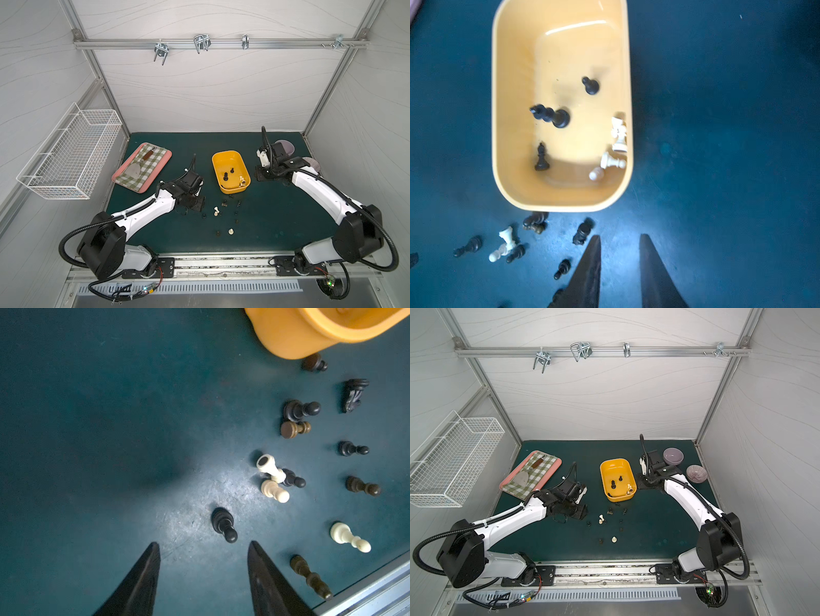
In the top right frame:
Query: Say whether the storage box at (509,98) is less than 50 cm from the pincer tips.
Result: yes
